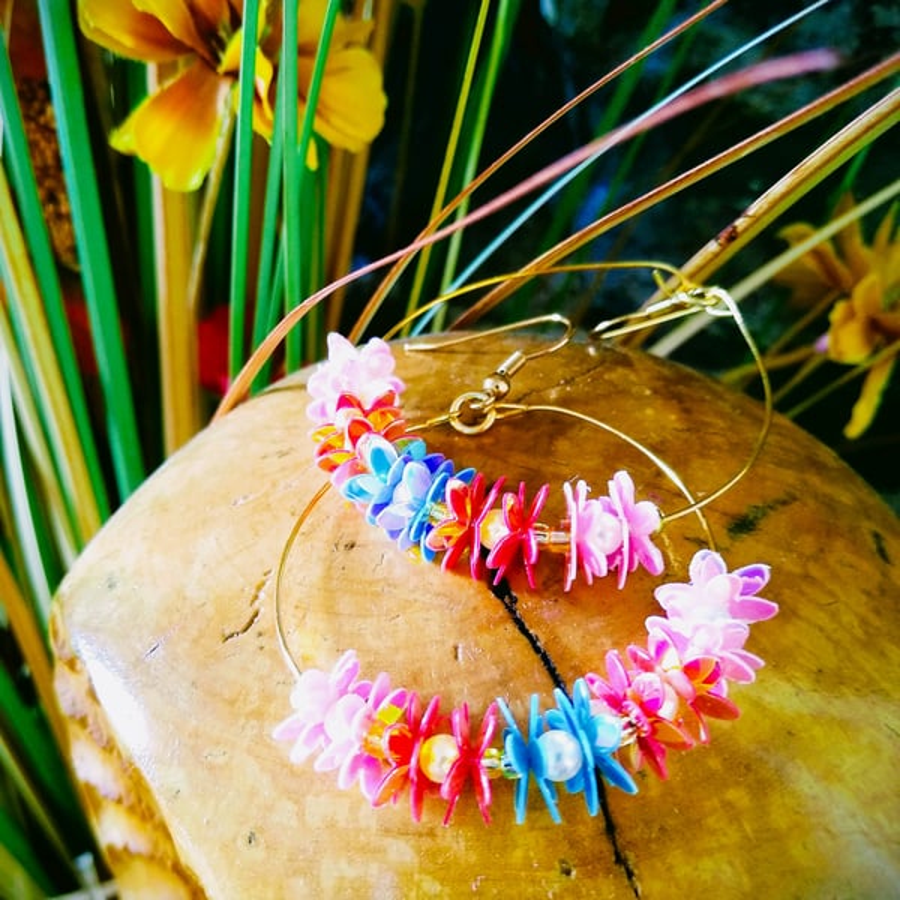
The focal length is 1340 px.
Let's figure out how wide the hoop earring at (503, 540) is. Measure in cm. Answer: 5.0
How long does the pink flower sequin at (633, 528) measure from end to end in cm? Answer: 1.1
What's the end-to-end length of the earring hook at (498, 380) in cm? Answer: 2.1
